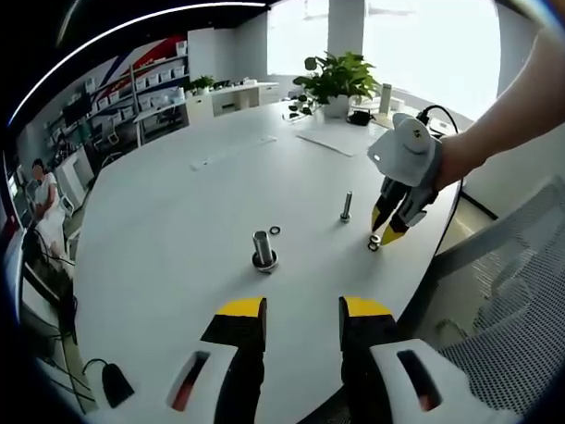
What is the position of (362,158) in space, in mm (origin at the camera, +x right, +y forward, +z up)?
(234, 533, 159)

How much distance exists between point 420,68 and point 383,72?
58.5 centimetres

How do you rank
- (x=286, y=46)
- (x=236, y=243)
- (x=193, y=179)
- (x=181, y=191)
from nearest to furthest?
1. (x=236, y=243)
2. (x=181, y=191)
3. (x=193, y=179)
4. (x=286, y=46)

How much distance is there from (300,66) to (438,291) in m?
4.25

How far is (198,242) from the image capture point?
32.6cm

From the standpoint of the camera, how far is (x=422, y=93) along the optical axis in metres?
1.80

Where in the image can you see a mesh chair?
(509, 293)

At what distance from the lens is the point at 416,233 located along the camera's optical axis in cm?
31.0

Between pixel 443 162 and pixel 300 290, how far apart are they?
251 millimetres

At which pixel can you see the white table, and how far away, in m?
(166, 209), 0.401 m

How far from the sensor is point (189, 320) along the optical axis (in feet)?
0.72

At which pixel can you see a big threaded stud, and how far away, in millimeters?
(263,250), 250 millimeters

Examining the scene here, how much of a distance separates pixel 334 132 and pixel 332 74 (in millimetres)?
317

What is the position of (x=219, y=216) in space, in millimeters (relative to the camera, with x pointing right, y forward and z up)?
(-124, 374, -8)

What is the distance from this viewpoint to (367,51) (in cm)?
198.0

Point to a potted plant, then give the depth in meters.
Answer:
[337,77], 0.709 meters

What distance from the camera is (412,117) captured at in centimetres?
15.0

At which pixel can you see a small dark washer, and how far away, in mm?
(275, 230), 339 mm

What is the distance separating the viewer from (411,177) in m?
0.18

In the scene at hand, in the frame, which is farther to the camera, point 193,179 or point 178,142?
point 178,142

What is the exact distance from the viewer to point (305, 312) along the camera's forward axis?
8.98 inches

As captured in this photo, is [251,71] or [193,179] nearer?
[193,179]
